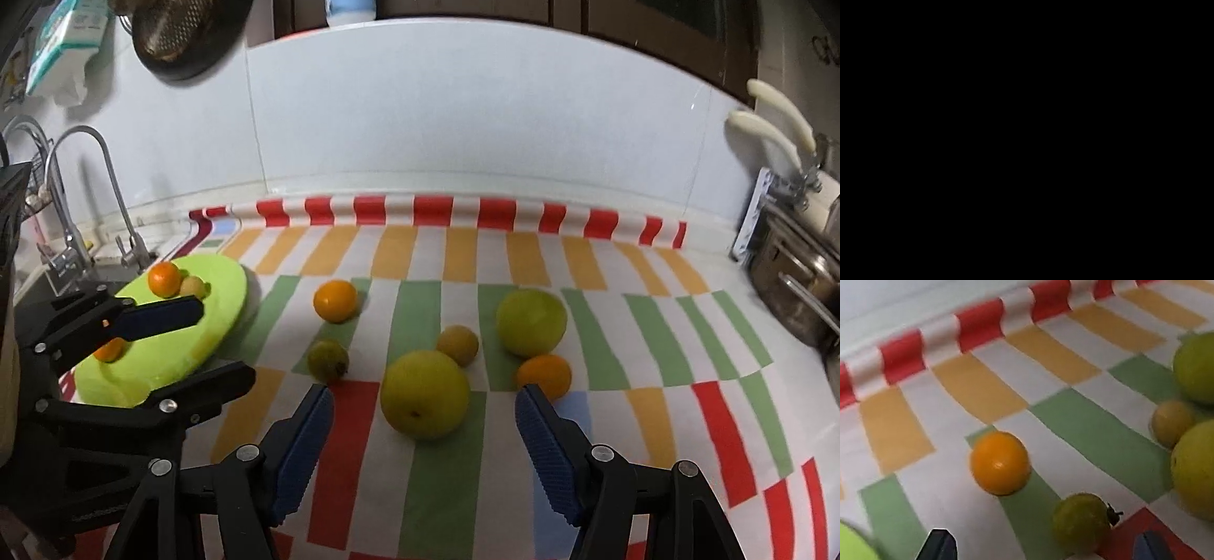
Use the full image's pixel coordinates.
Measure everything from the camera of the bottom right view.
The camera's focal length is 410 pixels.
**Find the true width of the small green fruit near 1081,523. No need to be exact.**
Around 0.03 m

